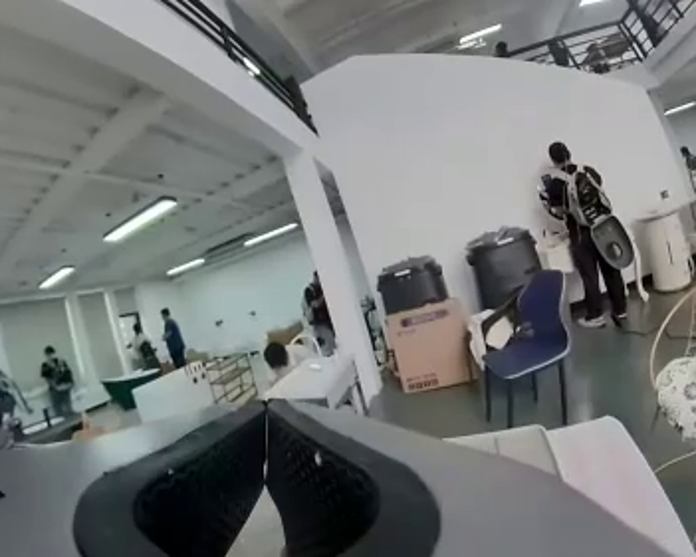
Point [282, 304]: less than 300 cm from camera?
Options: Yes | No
No

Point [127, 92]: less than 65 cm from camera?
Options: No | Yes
No

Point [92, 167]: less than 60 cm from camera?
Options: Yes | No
No

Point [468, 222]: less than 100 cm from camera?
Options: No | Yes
No

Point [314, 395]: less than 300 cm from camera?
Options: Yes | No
Yes

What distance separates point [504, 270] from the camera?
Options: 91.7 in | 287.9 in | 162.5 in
91.7 in

